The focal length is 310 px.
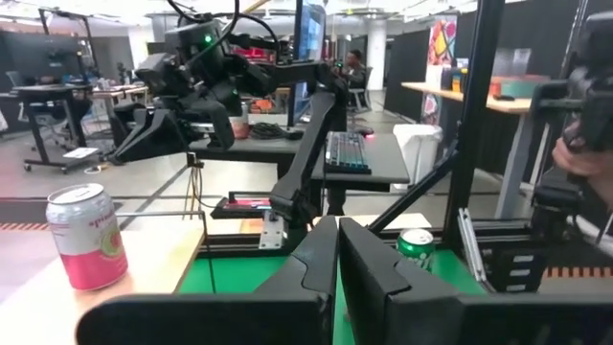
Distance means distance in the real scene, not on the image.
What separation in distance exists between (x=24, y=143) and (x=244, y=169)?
11.239 feet

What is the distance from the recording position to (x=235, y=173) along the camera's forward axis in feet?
11.285

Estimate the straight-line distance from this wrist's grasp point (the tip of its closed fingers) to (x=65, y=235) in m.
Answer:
0.374

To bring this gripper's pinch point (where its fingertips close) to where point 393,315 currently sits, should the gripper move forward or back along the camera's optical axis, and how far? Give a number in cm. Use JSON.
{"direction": "back", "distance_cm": 5.3}

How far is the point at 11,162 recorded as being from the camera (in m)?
3.656

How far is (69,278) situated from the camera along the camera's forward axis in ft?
1.229

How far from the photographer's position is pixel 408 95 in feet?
15.503

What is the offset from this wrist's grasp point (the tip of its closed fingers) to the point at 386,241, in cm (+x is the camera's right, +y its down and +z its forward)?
(17.0, 13.6, 61.3)

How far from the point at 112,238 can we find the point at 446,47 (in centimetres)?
420.8

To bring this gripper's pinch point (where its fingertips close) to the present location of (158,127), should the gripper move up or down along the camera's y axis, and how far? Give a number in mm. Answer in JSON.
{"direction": "up", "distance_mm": 77}

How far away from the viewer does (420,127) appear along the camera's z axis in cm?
294.7

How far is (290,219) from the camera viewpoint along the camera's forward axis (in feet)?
2.217

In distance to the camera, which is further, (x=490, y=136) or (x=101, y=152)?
(x=101, y=152)

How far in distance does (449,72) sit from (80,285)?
2.813 m

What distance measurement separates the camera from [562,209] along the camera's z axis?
0.675m

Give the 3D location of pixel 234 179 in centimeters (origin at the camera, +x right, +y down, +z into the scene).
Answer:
(-79.2, 4.5, 327.6)

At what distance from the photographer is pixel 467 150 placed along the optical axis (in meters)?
0.627

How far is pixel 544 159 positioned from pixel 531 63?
0.830 m

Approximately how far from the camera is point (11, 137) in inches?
177.91

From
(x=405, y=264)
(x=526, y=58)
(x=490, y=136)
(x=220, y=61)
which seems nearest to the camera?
(x=405, y=264)

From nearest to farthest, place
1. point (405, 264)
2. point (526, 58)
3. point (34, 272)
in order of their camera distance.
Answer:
point (405, 264) < point (34, 272) < point (526, 58)

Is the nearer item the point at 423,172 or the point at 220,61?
the point at 220,61

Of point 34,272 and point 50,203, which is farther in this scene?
point 34,272

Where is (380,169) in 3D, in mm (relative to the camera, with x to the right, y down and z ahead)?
(237, -21, 1029)

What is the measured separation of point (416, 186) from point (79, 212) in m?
0.581

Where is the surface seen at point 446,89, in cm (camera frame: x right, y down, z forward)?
(116.4, -72.6, 261.5)

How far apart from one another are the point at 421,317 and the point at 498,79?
9.063 feet
